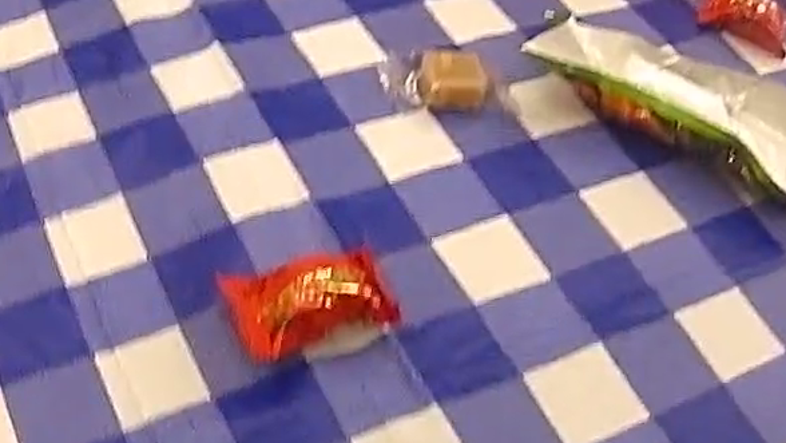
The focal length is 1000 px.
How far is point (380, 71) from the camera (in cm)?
34.9
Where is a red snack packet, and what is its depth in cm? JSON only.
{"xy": [309, 299], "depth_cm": 27.1}
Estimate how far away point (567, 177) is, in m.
0.332
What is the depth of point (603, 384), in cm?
28.5
